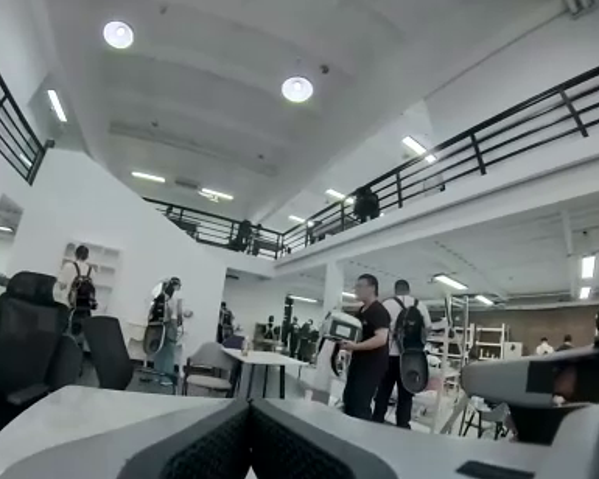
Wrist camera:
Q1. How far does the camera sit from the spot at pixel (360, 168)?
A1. It's about 6.42 meters away.

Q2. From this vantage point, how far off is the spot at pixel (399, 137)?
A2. Around 5.47 meters.

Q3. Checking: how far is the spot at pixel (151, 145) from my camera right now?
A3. Its depth is about 6.14 meters.

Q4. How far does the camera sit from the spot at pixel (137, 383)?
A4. The depth is 2.16 meters.

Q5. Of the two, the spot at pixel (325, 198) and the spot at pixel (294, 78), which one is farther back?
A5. Farther: the spot at pixel (325, 198)

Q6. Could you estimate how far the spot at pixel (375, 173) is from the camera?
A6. About 6.53 meters from the camera.

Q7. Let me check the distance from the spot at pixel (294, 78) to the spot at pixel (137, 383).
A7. Roughly 5.08 meters in a straight line.

